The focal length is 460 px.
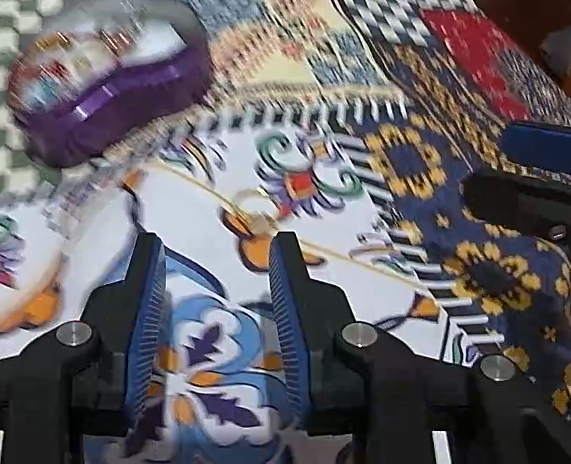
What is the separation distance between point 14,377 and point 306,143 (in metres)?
0.16

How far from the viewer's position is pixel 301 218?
0.18m

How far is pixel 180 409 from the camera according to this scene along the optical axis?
0.412ft

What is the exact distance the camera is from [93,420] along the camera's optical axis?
0.07m

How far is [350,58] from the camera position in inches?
10.06

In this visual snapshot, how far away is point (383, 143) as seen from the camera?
0.705 ft

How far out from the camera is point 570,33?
1.33 metres

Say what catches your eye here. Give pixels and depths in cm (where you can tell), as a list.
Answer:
- thin chain (256, 208)
- purple heart-shaped jewelry box (110, 82): 17.6 cm

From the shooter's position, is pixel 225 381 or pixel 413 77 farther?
pixel 413 77

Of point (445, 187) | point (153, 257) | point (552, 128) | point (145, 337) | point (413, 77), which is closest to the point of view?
point (145, 337)

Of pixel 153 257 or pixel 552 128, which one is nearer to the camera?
pixel 153 257

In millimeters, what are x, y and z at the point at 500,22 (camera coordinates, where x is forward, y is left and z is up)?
(1579, -900, 783)

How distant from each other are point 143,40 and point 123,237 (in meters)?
0.10

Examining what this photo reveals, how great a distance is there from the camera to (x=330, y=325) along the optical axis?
0.09m

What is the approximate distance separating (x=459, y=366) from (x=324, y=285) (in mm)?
37

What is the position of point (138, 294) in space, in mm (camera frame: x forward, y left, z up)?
(95, 31, -14)

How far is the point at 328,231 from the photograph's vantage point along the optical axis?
0.18m

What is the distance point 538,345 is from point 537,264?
0.04 m
